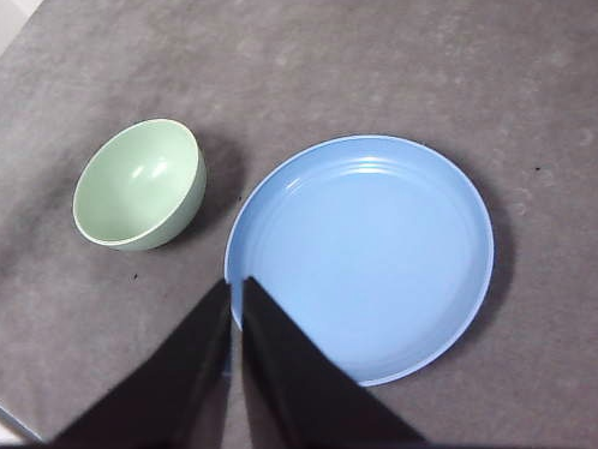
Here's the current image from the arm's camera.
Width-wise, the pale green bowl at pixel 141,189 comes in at 5.2 in.
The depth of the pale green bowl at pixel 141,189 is 21.6 in.
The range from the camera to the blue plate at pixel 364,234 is 16.7 in.
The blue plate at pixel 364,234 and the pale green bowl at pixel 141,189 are 9.2 in apart.
